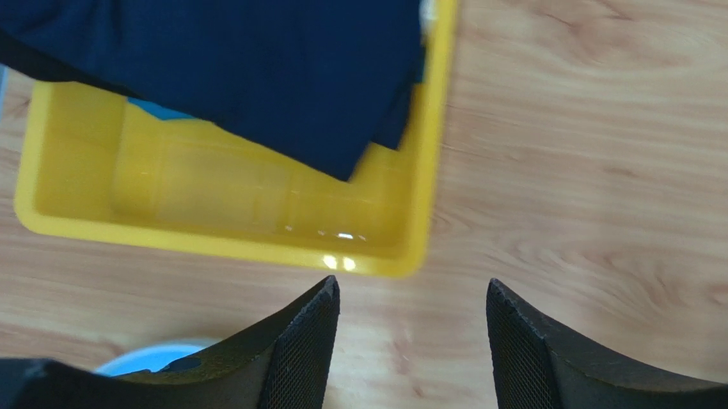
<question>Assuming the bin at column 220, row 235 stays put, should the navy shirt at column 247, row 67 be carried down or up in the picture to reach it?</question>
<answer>down</answer>
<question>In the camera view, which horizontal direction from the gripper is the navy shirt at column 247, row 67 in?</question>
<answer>left</answer>
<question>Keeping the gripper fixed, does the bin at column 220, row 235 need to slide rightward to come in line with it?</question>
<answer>yes</answer>
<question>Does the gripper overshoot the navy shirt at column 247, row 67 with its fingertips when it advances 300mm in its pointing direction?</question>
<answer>yes</answer>
